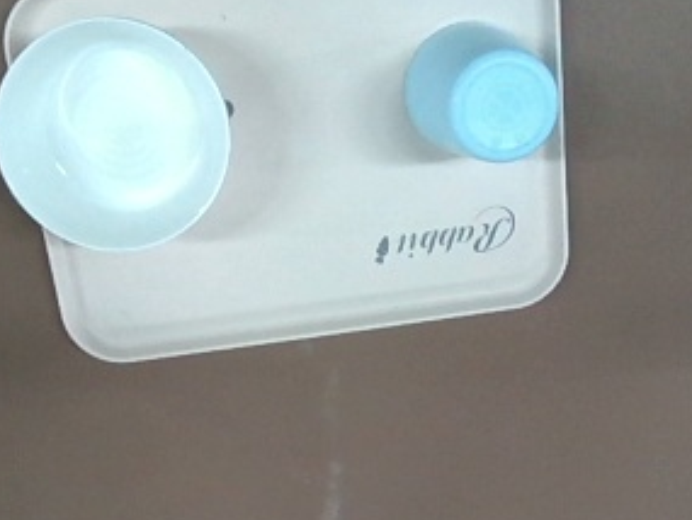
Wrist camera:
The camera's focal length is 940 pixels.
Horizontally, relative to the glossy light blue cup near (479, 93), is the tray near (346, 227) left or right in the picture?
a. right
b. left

b. left

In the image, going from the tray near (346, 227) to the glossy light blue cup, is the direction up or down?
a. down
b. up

b. up

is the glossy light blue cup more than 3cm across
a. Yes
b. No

a. Yes

